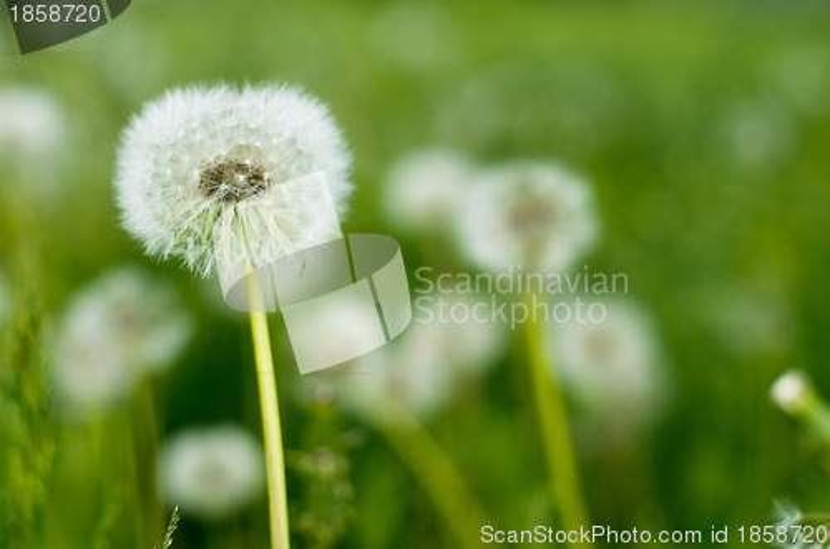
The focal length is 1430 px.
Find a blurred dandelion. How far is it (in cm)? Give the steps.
Location: (538, 244)
Edges: (518, 165), (568, 526)
Size in pixels = sqrt((568 - 518)^2 + (526 - 165)^2) = 364 px
Physical size ≈ 11.3 cm
Depth = focal length * physical size / size in pixels = 1430 * 11.3 / 364 = 44.4 cm
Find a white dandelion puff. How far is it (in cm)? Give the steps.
Location: (228, 173)
Edges: (117, 191), (347, 153)
Size in pixels = sqrt((347 - 117)^2 + (191 - 153)^2) = 233 px
Physical size ≈ 4.9 cm
Depth = focal length * physical size / size in pixels = 1430 * 4.9 / 233 = 30.1 cm
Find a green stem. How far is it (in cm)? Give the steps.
Location: (555, 427)
Edges: (528, 294), (578, 546)
Size in pixels = sqrt((578 - 528)^2 + (546 - 294)^2) = 257 px
Physical size ≈ 7.1 cm
Depth = focal length * physical size / size in pixels = 1430 * 7.1 / 257 = 39.5 cm
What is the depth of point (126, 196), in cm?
30.0
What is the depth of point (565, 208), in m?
0.439
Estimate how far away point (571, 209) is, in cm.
43.9
